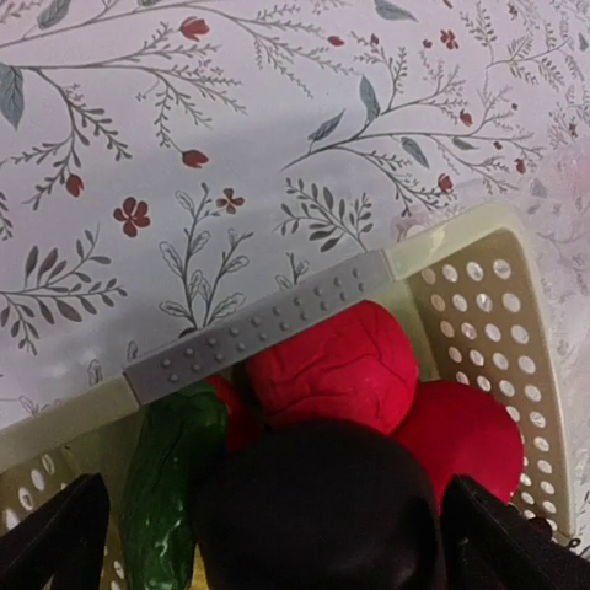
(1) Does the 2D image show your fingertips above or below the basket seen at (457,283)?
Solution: below
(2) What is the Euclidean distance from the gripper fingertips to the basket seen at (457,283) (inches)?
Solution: approx 5.2 inches
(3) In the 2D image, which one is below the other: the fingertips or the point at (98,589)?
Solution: the point at (98,589)
